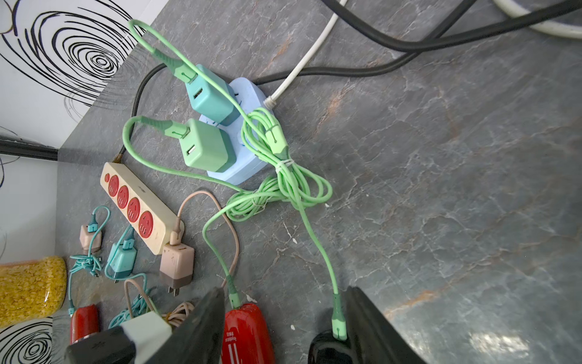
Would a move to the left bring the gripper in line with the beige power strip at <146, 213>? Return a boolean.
True
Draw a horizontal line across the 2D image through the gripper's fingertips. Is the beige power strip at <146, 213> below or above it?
Above.
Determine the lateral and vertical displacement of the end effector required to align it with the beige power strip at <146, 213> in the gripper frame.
20.6 centimetres to the left and 8.6 centimetres down.
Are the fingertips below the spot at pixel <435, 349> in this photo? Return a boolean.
False.
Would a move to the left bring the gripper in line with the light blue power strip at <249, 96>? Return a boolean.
True
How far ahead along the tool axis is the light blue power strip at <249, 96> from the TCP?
Approximately 17.4 centimetres.
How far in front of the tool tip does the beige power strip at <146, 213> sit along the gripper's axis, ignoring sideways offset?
Approximately 18.5 centimetres.
